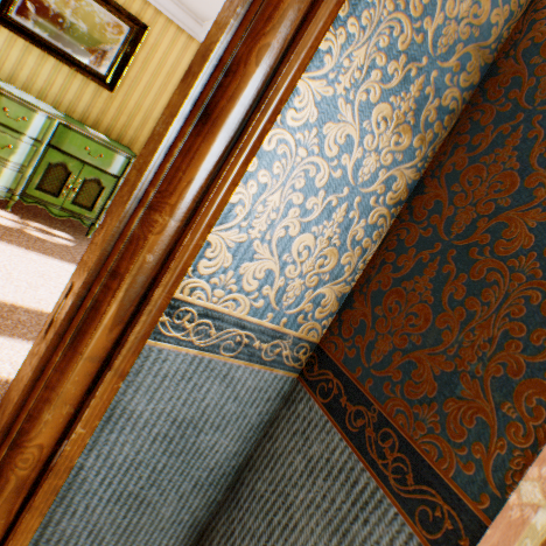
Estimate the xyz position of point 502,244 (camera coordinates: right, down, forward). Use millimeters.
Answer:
(728, -91, 1113)

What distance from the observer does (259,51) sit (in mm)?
957

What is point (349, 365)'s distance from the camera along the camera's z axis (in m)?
1.44

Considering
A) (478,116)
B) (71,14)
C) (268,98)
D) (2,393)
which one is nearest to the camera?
(268,98)

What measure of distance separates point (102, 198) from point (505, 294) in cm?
484

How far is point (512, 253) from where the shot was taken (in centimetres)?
108

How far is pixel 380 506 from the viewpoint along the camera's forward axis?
3.87 ft

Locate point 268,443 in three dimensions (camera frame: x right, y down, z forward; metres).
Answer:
(-0.01, 0.71, 1.64)

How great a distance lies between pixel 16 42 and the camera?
14.6 feet

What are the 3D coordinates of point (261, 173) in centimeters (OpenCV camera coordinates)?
(-3, -31, 115)

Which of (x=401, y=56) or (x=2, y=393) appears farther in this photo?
(x=2, y=393)

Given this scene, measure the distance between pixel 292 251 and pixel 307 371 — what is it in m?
0.56

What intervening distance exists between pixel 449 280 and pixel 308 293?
52 centimetres

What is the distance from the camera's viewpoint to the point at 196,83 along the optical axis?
997 millimetres

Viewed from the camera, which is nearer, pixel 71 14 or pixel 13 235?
pixel 13 235

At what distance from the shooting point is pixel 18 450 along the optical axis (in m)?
1.20

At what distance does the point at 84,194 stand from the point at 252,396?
418cm

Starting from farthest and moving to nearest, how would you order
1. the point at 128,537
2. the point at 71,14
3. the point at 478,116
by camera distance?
the point at 71,14, the point at 128,537, the point at 478,116

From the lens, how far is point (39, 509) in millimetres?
1258

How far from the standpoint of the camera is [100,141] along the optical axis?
14.8 ft

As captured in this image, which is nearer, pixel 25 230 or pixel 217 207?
pixel 217 207

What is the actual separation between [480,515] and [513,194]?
0.93 metres

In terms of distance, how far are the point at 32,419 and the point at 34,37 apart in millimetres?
5051
